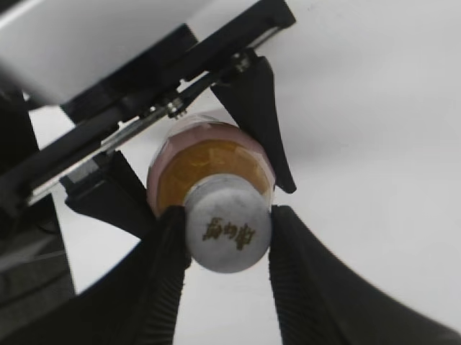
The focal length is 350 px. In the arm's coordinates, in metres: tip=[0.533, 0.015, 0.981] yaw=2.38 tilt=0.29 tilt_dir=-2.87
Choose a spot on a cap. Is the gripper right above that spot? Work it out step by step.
Cap: pixel (227, 231)
Spot straight below the gripper: (228, 233)
Gap right in the picture ~ -0.001 m
Gap up in the picture ~ 0.003 m
Picture right, in the arm's axes = (cos(yaw), sin(yaw)) = (cos(2.38), sin(2.38)) = (-0.724, 0.690)
Picture up, in the arm's axes = (-sin(yaw), cos(yaw)) = (-0.690, -0.724)
Move = gap right * picture right + gap up * picture up = -0.001 * (-0.724, 0.690) + 0.003 * (-0.690, -0.724) = (-0.001, -0.003) m
Target = tip + move = (0.533, 0.015) + (-0.001, -0.003) = (0.532, 0.012) m
Length of the move = sqrt((-0.001)**2 + (-0.003)**2) = 0.003 m
Lined up (within 0.02 m)? 0.003 < 0.02, so yes
